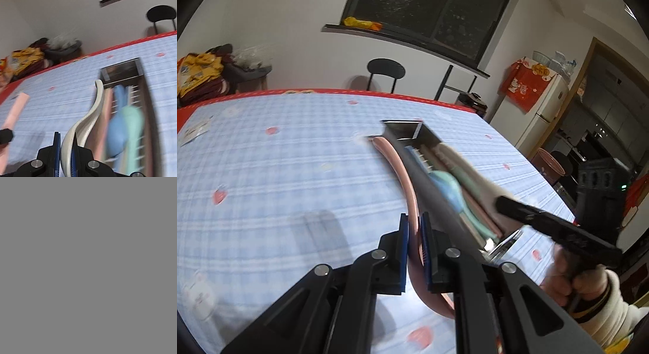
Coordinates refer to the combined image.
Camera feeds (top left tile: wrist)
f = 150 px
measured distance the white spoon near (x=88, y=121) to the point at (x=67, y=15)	129.0 cm
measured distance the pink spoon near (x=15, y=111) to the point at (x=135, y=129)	16.3 cm
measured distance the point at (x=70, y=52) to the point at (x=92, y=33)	30.8 cm
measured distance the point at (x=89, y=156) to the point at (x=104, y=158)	11.0 cm
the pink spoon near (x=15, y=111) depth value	17.4 cm
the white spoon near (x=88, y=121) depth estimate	14.1 cm
